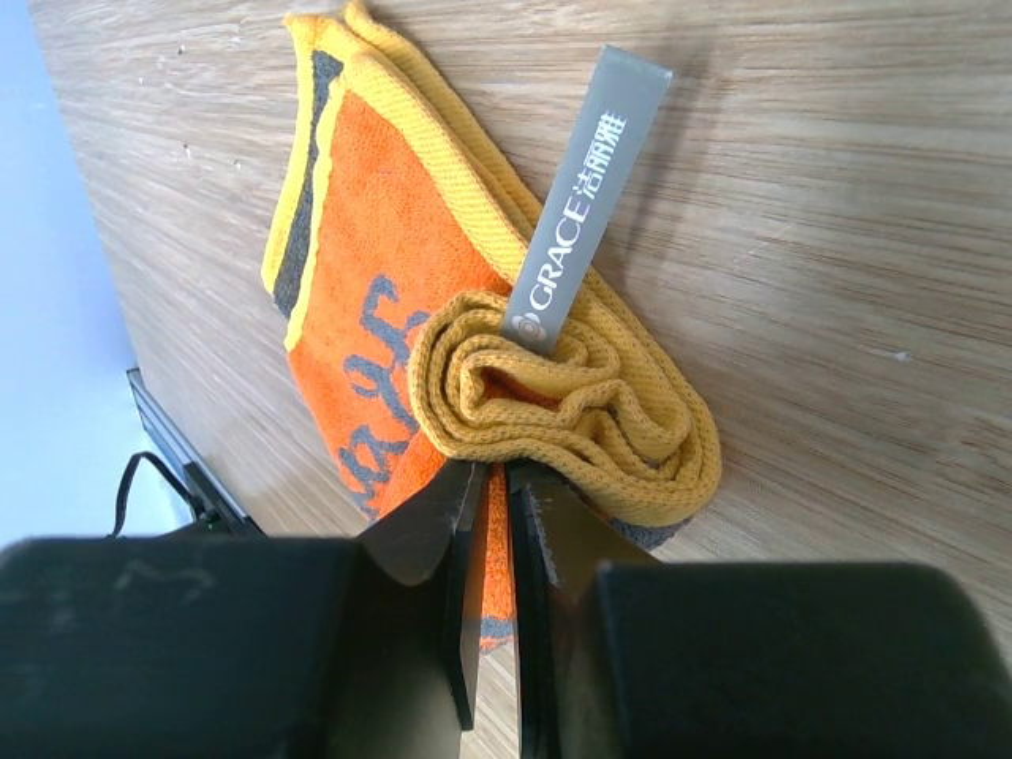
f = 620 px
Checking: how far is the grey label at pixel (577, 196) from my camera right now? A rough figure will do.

11 cm

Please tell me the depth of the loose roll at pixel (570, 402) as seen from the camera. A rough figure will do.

12 cm

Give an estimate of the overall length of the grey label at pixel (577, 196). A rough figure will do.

5 cm

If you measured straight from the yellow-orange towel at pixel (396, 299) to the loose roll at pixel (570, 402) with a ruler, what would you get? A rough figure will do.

7 cm

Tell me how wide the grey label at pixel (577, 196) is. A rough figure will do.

1 cm

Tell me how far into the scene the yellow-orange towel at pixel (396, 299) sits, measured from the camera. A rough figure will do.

17 cm

